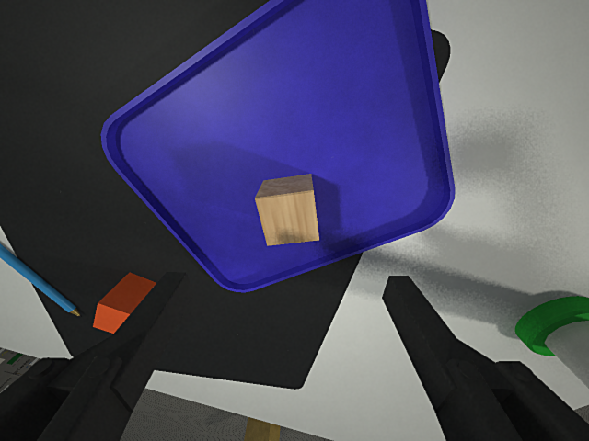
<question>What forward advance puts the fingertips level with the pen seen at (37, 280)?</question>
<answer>12.0 cm</answer>
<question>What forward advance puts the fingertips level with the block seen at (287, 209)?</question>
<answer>6.9 cm</answer>
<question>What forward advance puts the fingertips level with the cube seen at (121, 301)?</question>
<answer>8.6 cm</answer>
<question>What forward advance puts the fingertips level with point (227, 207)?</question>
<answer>11.4 cm</answer>
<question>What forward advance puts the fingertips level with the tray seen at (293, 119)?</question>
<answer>11.2 cm</answer>
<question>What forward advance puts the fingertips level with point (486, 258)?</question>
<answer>10.7 cm</answer>
